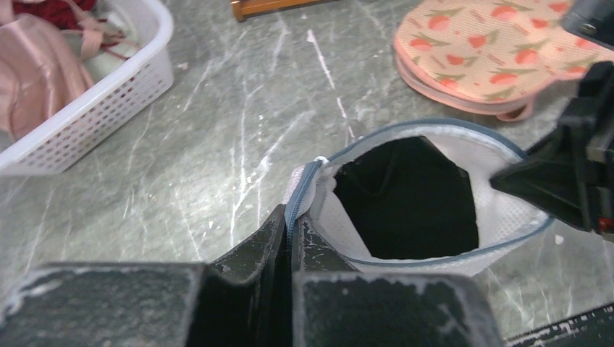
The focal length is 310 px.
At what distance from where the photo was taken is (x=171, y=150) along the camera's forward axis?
388 millimetres

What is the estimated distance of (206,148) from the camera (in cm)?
38.7

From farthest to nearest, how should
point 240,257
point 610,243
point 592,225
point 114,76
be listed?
point 610,243 → point 114,76 → point 592,225 → point 240,257

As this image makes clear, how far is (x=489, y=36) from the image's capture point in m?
0.39

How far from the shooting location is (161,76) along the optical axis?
370 mm

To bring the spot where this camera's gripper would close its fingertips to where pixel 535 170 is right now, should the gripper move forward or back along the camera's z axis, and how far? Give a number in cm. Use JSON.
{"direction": "forward", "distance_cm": 6.6}

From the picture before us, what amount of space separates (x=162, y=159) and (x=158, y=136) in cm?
3.2

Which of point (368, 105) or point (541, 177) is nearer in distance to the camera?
point (541, 177)

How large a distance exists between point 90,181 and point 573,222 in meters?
0.48

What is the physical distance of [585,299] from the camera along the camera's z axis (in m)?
0.32

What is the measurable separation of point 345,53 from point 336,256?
0.38 meters

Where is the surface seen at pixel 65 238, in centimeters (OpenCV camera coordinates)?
(-28.2, 7.4, 36.2)

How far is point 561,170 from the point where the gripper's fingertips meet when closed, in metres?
0.18

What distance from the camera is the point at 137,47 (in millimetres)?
412

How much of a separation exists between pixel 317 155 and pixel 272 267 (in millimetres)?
302

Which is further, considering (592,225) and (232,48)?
(232,48)

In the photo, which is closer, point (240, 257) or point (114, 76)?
point (240, 257)

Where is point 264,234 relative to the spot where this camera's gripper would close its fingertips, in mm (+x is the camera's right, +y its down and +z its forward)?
(-8, 2, -47)

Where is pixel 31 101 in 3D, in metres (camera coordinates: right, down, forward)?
(-0.322, -0.087, 0.362)

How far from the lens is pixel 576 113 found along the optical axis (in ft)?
0.55

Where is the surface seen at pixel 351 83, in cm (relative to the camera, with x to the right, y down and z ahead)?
(5.9, -11.9, 40.4)

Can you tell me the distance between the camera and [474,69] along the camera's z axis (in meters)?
0.37

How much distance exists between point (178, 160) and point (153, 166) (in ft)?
0.11

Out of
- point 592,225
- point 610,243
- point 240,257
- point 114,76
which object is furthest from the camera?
point 610,243

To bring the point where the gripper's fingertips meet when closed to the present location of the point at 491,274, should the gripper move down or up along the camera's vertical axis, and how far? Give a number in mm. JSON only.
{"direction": "down", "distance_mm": 89}

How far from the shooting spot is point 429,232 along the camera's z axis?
0.29 metres

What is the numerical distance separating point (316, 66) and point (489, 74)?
0.21m
